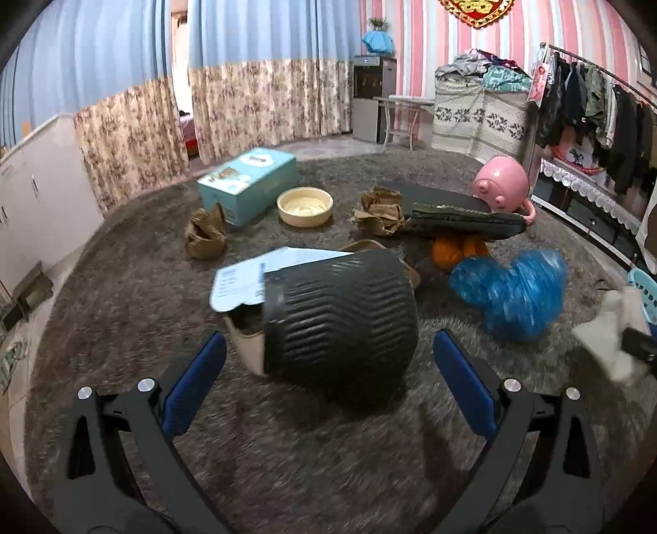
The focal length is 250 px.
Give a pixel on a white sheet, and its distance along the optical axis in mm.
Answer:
(250,275), 189 mm

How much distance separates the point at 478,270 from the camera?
0.525 feet

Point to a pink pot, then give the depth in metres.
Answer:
(501, 185), 0.259 metres

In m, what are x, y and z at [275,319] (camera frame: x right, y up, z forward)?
(-0.022, -0.024, 0.102)

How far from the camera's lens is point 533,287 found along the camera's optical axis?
0.125 meters

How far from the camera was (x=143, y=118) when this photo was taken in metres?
1.367

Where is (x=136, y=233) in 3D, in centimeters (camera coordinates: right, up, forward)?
(-24.9, 3.7, 26.0)

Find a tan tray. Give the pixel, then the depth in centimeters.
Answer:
(246, 341), 16.2 centimeters

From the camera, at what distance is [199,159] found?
6.725ft

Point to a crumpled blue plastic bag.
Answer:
(513, 291)

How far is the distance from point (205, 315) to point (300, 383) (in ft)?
0.350

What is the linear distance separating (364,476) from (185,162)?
234.5 centimetres

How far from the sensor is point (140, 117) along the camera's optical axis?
1344mm

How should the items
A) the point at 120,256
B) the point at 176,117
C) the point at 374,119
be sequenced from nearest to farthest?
the point at 120,256, the point at 176,117, the point at 374,119

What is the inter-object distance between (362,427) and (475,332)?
0.348 feet

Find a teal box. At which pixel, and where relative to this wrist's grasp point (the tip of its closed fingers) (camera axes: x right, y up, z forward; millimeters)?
[250,185], offset (-82, 116, 123)

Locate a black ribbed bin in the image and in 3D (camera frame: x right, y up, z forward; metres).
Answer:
[341, 316], at (0.005, -0.024, 0.108)

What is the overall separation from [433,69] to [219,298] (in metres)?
2.807

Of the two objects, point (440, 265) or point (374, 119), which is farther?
point (374, 119)

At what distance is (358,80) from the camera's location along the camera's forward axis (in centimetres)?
226.7

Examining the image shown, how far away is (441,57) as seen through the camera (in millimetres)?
1700

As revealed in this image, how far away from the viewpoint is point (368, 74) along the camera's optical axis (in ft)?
7.016

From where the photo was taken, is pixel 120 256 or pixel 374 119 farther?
pixel 374 119
